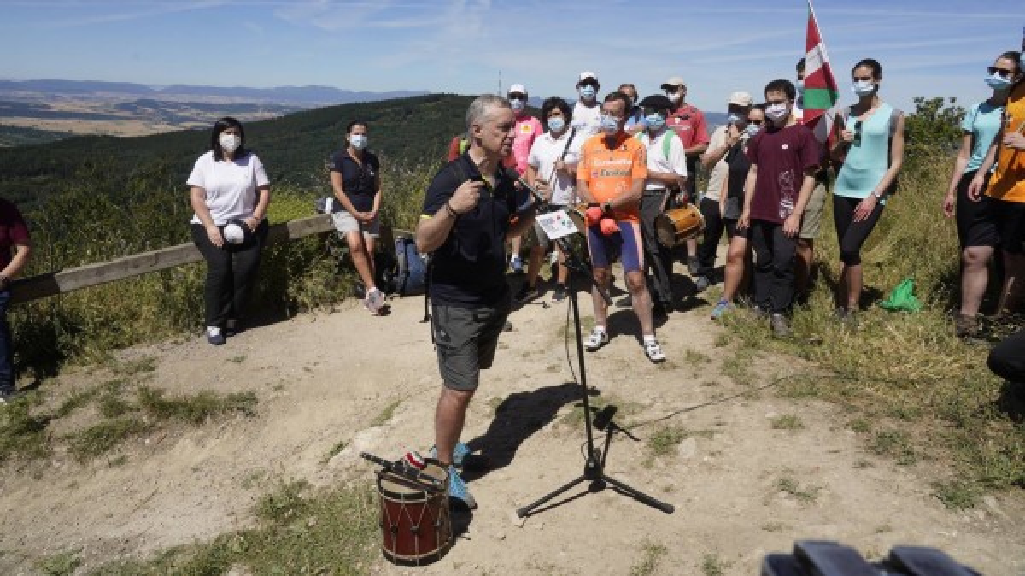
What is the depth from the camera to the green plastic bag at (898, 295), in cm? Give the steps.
Opposite edges: (879, 303), (921, 303)
Actual span across the line of sight ≈ 35.8 cm
Span in the image = 921 - 879 = 42 px
Focal length ≈ 700 px
Distance = focal length · actual span / span in the image = 700 · 35.8 / 42 = 596.7 cm
